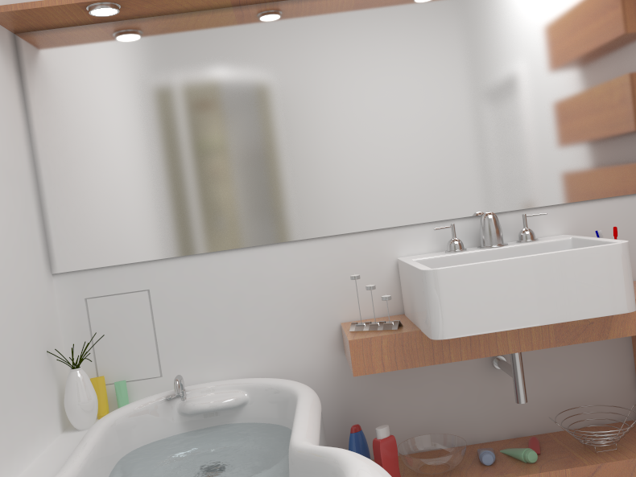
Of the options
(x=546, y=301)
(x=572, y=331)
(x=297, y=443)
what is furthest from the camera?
(x=572, y=331)

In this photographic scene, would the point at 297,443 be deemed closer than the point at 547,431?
Yes

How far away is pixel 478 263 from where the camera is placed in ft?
7.10

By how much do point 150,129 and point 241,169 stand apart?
36cm

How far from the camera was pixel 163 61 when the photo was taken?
2628 millimetres

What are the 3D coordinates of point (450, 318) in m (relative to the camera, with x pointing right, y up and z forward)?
(0.40, -0.24, 2.17)

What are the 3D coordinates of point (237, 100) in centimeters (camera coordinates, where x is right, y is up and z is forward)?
(-30, 51, 265)

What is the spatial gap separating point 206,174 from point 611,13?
1643 mm

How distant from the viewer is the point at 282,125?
266 centimetres

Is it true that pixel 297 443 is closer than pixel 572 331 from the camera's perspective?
Yes

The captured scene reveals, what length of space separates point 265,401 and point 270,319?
322 millimetres

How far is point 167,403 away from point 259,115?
1095 millimetres

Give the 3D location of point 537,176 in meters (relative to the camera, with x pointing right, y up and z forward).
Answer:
(0.83, 0.24, 2.70)

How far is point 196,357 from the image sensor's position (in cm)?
269

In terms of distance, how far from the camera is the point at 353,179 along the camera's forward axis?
2676mm

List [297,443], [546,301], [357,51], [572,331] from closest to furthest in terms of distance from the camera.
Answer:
1. [297,443]
2. [546,301]
3. [572,331]
4. [357,51]

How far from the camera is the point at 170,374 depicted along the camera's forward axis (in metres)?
2.69

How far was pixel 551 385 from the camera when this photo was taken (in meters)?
2.75

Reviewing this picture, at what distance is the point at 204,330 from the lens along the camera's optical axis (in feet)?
8.81

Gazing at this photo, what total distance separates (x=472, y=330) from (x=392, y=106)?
941 millimetres

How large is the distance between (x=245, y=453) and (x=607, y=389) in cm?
146

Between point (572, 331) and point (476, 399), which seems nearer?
point (572, 331)

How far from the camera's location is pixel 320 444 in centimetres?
203
